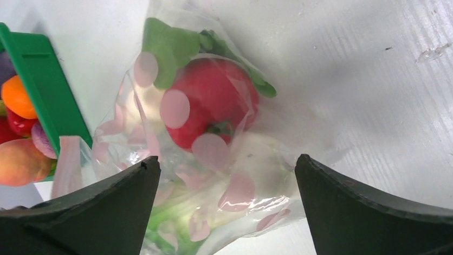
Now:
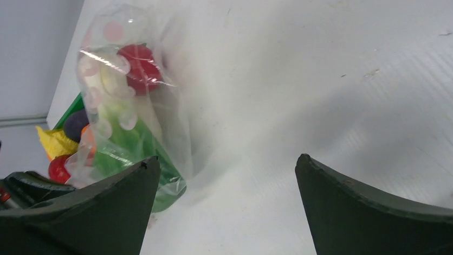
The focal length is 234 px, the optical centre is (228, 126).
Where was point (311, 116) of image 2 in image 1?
[328, 103]
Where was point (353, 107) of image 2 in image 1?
[394, 98]
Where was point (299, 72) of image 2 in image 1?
[320, 35]
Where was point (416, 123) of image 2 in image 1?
out of view
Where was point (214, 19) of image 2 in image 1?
out of view
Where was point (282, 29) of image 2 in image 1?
out of view
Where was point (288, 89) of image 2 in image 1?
[299, 60]
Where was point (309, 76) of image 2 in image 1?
[335, 43]
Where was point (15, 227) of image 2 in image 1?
on the gripper
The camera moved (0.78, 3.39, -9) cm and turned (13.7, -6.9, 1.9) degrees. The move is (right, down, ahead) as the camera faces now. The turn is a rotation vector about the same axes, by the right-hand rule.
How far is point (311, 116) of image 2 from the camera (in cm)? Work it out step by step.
In image 1: (328, 103)
Lens distortion: small
With the camera's turn undone = (328, 103) rotated by (-13.7, 6.9, -1.9) degrees = (364, 156)
Parallax in x = 364 - 311 = 53 px
Pixels from centre = 364 - 228 = 136 px
Depth = (focal length * move right - pixels from centre * move ahead) / parallax = (234 * 0.78 - 136 * (-9)) / 53 = (182.52 - (-1224)) / 53 = 1406.52 / 53 = 26.5 cm
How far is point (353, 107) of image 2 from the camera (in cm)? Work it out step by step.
In image 1: (394, 98)
Lens distortion: small
With the camera's turn undone = (394, 98) rotated by (-13.7, 6.9, -1.9) degrees = (440, 148)
Parallax in x = 440 - 353 = 87 px
Pixels from centre = 440 - 228 = 212 px
Depth = (focal length * move right - pixels from centre * move ahead) / parallax = (234 * 0.78 - 212 * (-9)) / 87 = (182.52 - (-1908)) / 87 = 2090.52 / 87 = 24.0 cm
